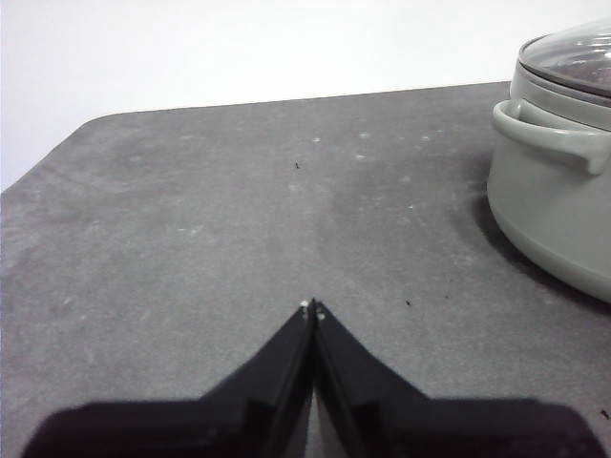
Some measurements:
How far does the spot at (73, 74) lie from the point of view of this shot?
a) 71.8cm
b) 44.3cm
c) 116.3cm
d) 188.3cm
a)
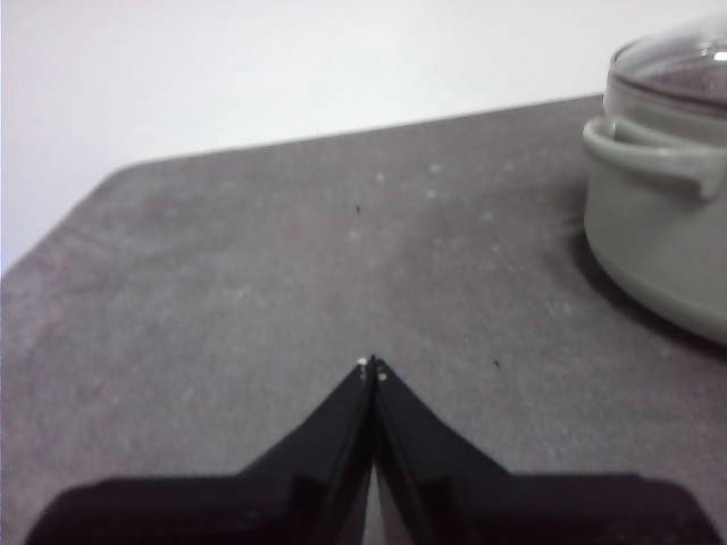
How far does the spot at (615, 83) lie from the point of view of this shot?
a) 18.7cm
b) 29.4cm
b)
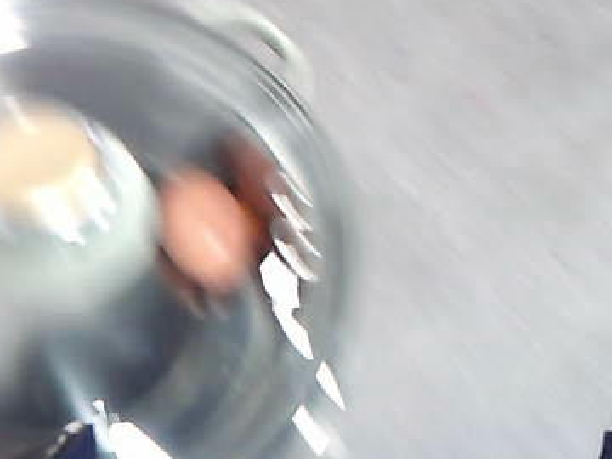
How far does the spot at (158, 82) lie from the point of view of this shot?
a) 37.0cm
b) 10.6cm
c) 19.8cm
a)
